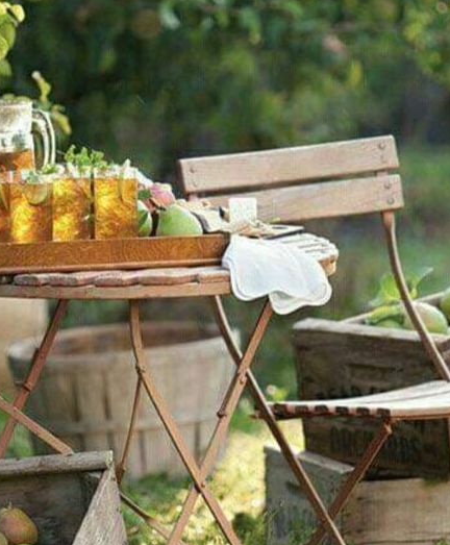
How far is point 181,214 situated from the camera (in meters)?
4.82

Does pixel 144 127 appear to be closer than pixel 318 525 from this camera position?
No

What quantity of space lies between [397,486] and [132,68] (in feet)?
14.6

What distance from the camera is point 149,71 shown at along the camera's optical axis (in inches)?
392

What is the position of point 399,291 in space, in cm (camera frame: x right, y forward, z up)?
(44, 616, -5)

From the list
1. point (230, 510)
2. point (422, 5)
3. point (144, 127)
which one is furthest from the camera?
point (144, 127)

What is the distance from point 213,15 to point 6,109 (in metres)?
4.41

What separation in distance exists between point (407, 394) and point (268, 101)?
220 inches

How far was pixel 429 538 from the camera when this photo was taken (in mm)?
5811

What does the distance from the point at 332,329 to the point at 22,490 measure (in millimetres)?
1403

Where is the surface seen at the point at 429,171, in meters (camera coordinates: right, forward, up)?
(1.54, 18.45, 0.76)

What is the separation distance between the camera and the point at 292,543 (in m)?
5.94

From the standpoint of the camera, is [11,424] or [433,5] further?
[433,5]

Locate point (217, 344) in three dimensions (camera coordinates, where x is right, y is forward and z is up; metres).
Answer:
(-0.02, 7.78, -0.23)

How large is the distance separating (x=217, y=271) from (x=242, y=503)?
2650mm

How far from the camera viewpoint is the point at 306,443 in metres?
6.35

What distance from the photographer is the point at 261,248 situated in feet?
15.5

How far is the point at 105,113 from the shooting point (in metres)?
10.3

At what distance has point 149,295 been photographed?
177 inches

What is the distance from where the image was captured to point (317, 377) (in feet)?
20.6

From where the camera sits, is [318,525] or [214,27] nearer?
[318,525]

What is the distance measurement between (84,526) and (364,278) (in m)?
7.49

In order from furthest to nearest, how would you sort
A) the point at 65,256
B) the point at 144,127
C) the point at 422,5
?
the point at 144,127
the point at 422,5
the point at 65,256
